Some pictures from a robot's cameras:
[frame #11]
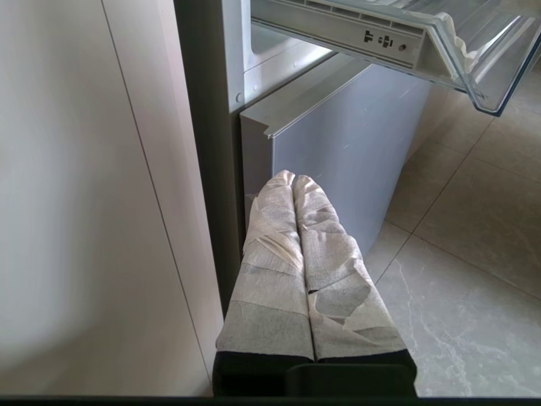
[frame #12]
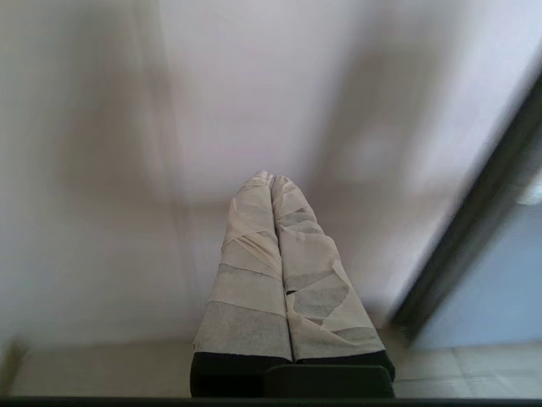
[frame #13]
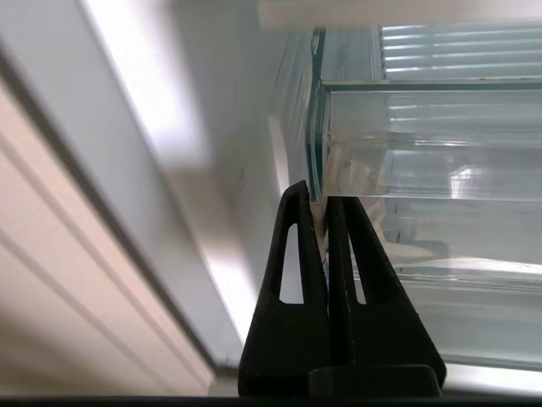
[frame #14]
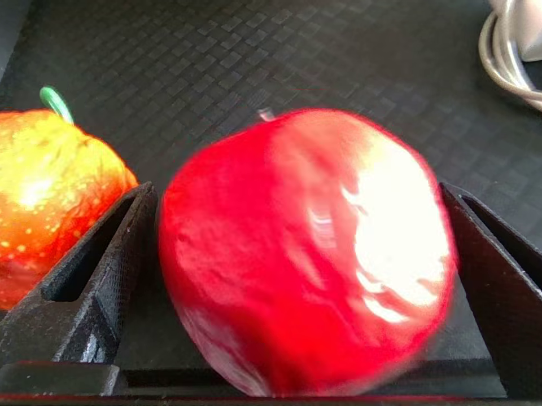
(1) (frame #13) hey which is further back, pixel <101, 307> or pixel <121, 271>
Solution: Pixel <101, 307>
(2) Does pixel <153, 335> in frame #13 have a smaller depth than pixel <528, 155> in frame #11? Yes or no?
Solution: Yes
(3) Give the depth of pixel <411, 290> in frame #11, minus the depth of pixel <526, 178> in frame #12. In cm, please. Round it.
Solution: 53 cm
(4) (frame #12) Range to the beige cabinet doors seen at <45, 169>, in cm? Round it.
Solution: About 57 cm
